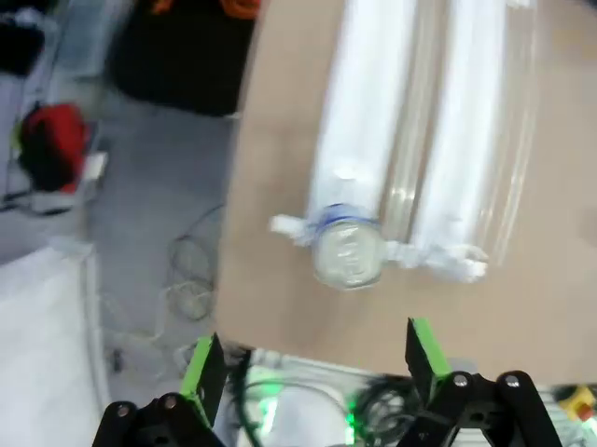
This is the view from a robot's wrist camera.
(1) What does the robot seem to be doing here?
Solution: It looks like the gripper is approaching the tabletop, probably to pick up or place something.
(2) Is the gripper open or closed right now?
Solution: The gripper is open.
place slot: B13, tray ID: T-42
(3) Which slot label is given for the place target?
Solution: The place slot is B13.
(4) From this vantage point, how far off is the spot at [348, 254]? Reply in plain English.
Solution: Close to 0.229 m.
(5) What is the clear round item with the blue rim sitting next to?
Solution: It's at the end of one of the long white strips on the brown surface.
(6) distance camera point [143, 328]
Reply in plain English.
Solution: I'd estimate 1.467 m.
